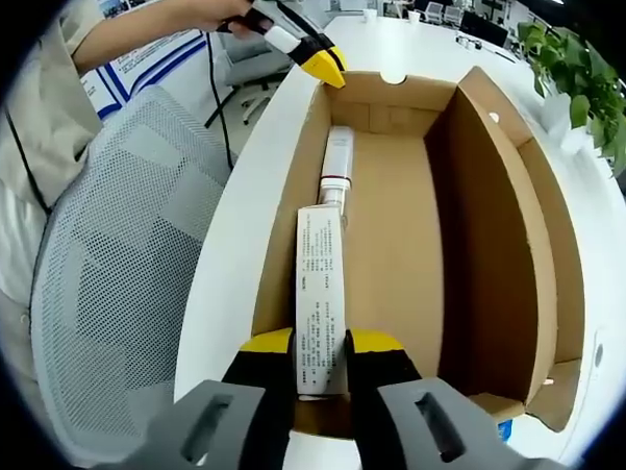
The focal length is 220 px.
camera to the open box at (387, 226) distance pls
The depth is 194 mm.
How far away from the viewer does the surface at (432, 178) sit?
Maybe 209 mm.
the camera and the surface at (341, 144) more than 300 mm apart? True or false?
false
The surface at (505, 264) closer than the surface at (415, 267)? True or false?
true
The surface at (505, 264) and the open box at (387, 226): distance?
The distance is about 112 mm.
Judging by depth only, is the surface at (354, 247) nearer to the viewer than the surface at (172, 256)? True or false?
true
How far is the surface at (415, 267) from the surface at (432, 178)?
Estimated: 105 mm.
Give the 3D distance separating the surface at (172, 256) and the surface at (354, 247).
Roughly 212 mm.
